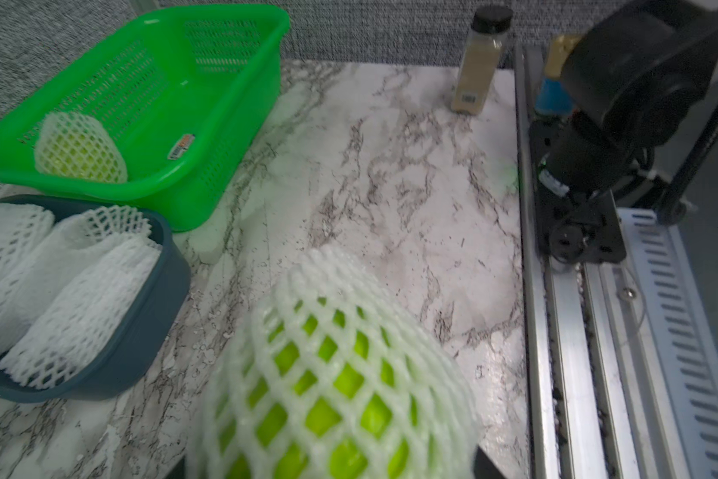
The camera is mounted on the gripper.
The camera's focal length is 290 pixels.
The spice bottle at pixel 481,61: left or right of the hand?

right

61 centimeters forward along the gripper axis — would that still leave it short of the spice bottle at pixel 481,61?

no

